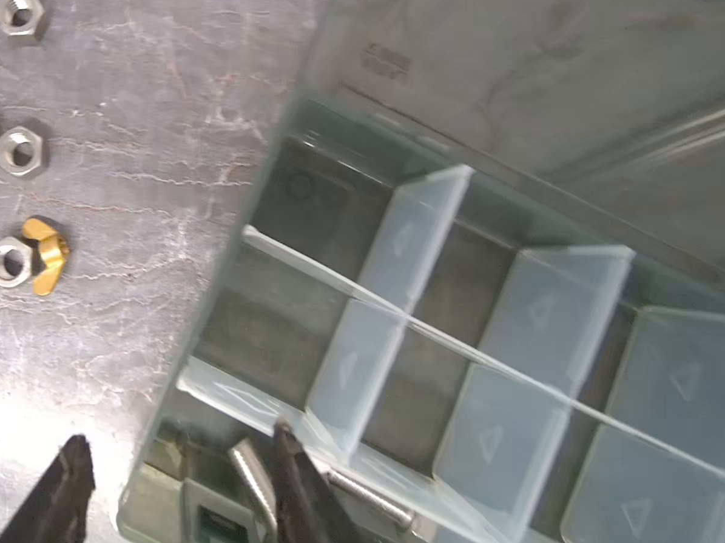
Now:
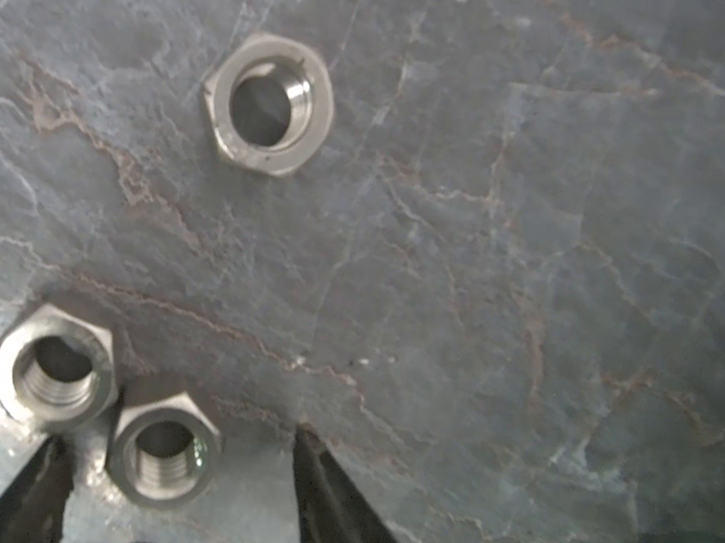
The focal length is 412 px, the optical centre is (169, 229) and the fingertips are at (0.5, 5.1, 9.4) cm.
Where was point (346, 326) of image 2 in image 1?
[90, 91]
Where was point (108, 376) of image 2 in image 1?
out of view
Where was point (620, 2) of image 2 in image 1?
out of view
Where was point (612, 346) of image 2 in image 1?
[211, 63]
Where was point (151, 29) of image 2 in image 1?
out of view
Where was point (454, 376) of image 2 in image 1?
[145, 98]
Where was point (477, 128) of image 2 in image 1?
out of view
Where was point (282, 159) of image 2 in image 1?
[26, 28]
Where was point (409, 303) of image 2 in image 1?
[112, 74]
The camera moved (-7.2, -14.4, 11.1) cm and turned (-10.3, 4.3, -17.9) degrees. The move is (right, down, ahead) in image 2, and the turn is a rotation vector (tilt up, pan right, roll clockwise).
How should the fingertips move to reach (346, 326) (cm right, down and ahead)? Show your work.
Match in image 1: (90, 91)
Lens distortion: small, but non-square pixels can throw off triangulation
Depth: about 9.7 cm
Right of the camera: about 4.1 cm
Down from the camera: about 2.1 cm
Offset = (right, down, depth) - fingertips = (4.1, 2.1, 9.7) - (0.5, 5.1, 9.4) = (3.6, -3.0, 0.3) cm
Between the fingers? no
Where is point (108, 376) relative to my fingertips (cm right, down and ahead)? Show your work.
Match in image 1: out of view, so can't triangulate
Depth: about 8.7 cm
Right of the camera: about -1.3 cm
Down from the camera: about 2.9 cm
Offset = (right, down, depth) - fingertips = (-1.3, 2.9, 8.7) - (0.5, 5.1, 9.4) = (-1.8, -2.2, -0.7) cm
Between the fingers? no
